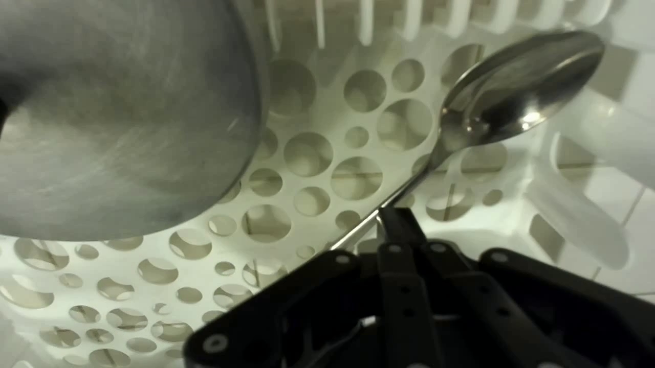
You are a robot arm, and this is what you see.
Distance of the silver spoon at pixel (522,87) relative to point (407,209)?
Somewhere around 0.065 m.

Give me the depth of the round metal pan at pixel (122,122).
Estimated at 0.113 m.

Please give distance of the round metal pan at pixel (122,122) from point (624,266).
approx 0.181 m

